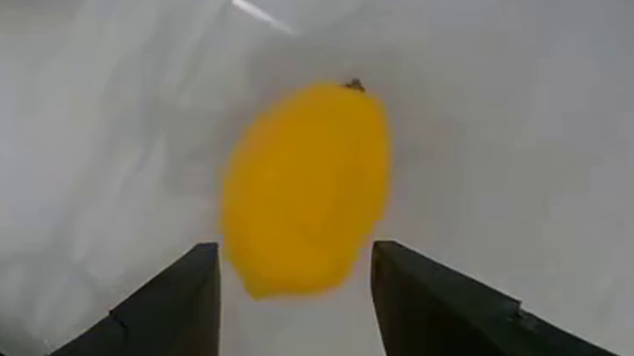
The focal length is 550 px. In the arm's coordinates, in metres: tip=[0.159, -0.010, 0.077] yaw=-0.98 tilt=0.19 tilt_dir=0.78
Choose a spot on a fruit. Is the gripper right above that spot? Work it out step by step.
Fruit: at (307, 190)
Spot straight below the gripper: (284, 215)
Offset right in the image ≈ 0.006 m
Offset up in the image ≈ 0.008 m
Image right, in the arm's axes = (cos(yaw), sin(yaw)) = (cos(-0.98), sin(-0.98)) = (0.557, -0.830)
Image up, in the arm's axes = (-sin(yaw), cos(yaw)) = (0.830, 0.557)
Move = offset right × image right + offset up × image up = 0.006 × (0.557, -0.830) + 0.008 × (0.830, 0.557) = (0.010, -0.001) m
New position = tip + move = (0.159, -0.010) + (0.010, -0.001) = (0.169, -0.011) m
Length of the move = √(0.010² + (-0.001)²) = 0.010 m
Lined up (within 0.02 m)? 0.010 < 0.02, so yes
